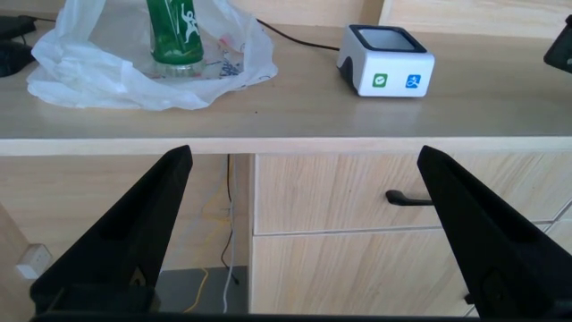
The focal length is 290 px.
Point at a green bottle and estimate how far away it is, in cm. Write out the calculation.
Location: (177, 52)
Endpoints: (151, 39), (199, 35)
Size in pixels = sqrt((199 - 151)^2 + (39 - 35)^2) = 48 px
Actual size ≈ 6.1 cm
Depth = focal length * actual size / size in pixels = 290 * 6.1 / 48 = 36.9 cm
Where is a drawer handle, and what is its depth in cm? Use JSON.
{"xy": [396, 197], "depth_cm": 36.7}
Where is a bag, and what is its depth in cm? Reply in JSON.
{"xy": [96, 72], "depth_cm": 26.1}
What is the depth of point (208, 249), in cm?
107.9
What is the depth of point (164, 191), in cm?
9.5
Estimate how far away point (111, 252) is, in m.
0.071
